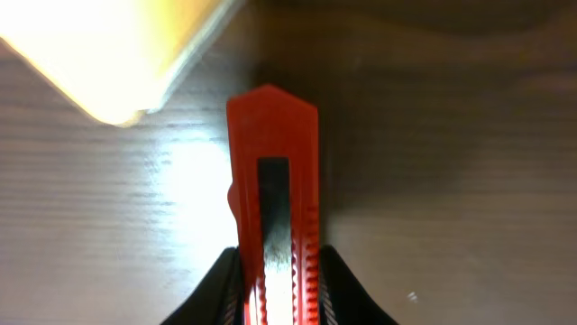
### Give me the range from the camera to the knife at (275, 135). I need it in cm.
The knife at (275, 135) sits 7.5 centimetres from the camera.

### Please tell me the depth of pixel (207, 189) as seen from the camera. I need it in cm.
The camera sees pixel (207, 189) at a depth of 10.3 centimetres.

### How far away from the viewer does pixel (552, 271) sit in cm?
The distance from the camera to pixel (552, 271) is 12.0 centimetres.

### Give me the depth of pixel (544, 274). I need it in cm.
The range from the camera to pixel (544, 274) is 12.1 centimetres.

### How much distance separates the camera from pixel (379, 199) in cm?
Judging by eye, pixel (379, 199) is 10.6 centimetres from the camera.

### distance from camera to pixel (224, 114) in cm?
Looking through the camera, pixel (224, 114) is about 9.2 centimetres away.

